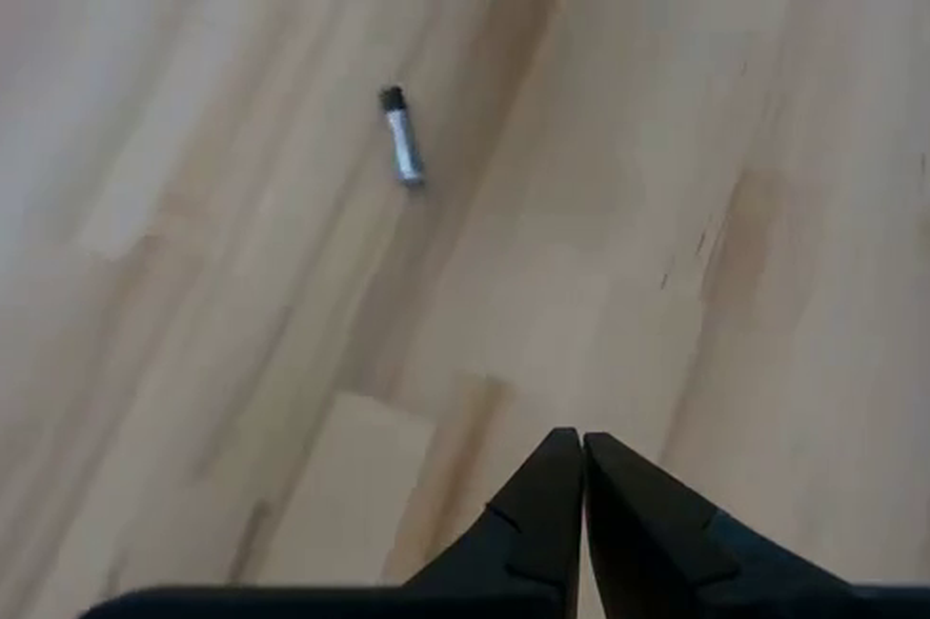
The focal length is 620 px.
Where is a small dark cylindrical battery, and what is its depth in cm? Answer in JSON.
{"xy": [408, 162], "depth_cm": 26.0}
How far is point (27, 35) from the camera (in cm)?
25.3
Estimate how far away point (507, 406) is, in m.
0.255
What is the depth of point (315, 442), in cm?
24.1
